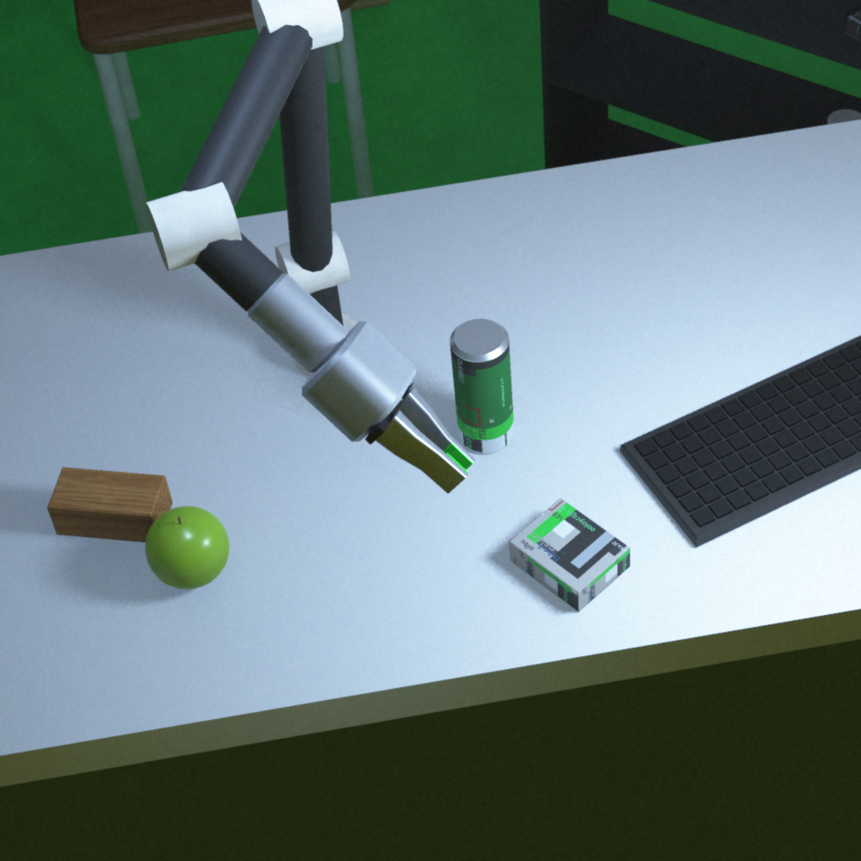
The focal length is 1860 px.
> Tell me how far into the scene the can seen at column 482, row 385 sits, measured from the camera. (in m)
1.67
> If you stretched a string from the block seen at column 108, row 504 straight to the box seen at column 569, row 554, how long would it be in m?
0.42
> Is the spot at column 823, row 783 nearer to the point the photo was taken from than the spot at column 579, row 402? True or false?
True.
> From the camera, how far is the block seen at column 108, row 504 in m?
1.68
> What depth does the camera see the box seen at column 569, row 554 at in m?
1.63
> what depth is the spot at column 176, row 528 at
(in m)
1.63
